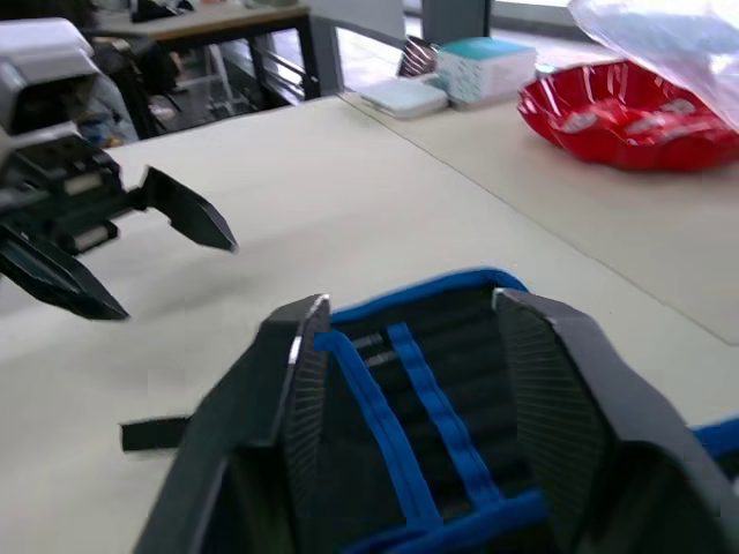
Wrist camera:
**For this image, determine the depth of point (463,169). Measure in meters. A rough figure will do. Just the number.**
0.43

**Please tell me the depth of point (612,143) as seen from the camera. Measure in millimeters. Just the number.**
372

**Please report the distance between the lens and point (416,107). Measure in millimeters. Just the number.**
554

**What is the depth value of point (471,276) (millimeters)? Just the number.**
287

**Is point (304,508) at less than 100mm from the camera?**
Yes

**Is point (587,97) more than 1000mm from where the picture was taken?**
No

